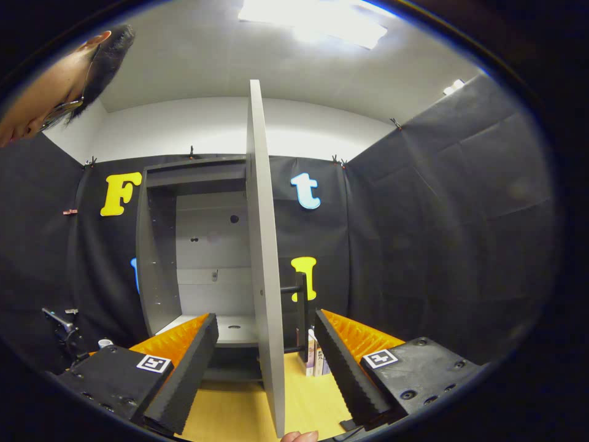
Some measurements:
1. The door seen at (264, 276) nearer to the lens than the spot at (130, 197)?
yes
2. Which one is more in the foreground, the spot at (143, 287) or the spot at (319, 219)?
spot at (143, 287)
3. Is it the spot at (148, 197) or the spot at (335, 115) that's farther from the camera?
spot at (335, 115)
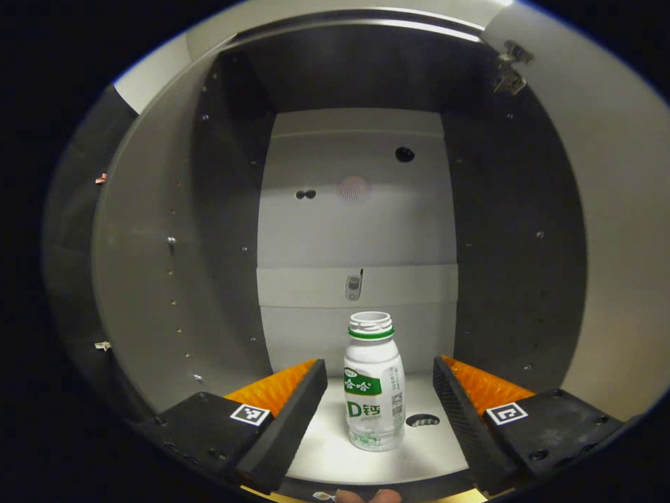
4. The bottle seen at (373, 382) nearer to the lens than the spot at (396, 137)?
yes
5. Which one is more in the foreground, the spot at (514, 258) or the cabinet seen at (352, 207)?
spot at (514, 258)
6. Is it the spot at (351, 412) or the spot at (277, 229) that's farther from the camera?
spot at (277, 229)
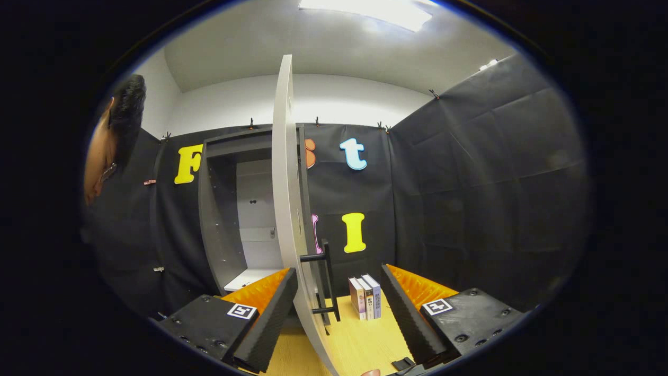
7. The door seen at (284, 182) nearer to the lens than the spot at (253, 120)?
yes
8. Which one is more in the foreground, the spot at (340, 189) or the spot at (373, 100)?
spot at (340, 189)
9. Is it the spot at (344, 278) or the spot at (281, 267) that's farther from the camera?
spot at (344, 278)
